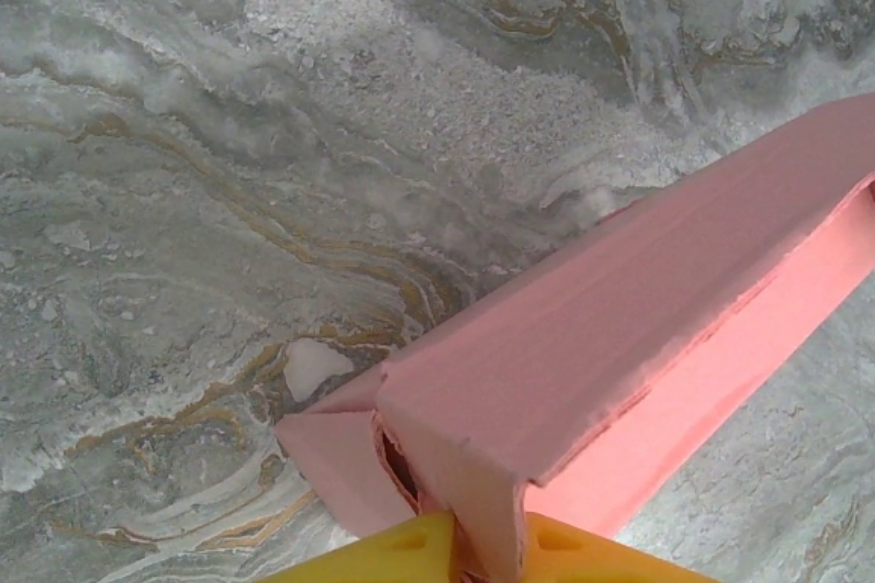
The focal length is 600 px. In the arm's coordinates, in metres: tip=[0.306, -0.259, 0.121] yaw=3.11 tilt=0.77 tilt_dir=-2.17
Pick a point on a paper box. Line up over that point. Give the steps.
Paper box: at (616, 355)
Spot straight below the gripper: (379, 509)
Offset right in the image ~ 0.005 m
Offset up in the image ~ 0.027 m
Image right, in the arm's axes = (cos(yaw), sin(yaw)) = (cos(3.11), sin(3.11)) = (-1.000, 0.032)
Image up, in the arm's axes = (-sin(yaw), cos(yaw)) = (-0.032, -1.000)
Move = offset right * image right + offset up * image up = 0.005 * (-1.000, 0.032) + 0.027 * (-0.032, -1.000) = (-0.006, -0.027) m
New position = tip + move = (0.306, -0.259) + (-0.006, -0.027) = (0.300, -0.286) m
Length of the move = sqrt((-0.006)**2 + (-0.027)**2) = 0.028 m
Lined up already (within 0.02 m)? 0.028 >= 0.02, so no
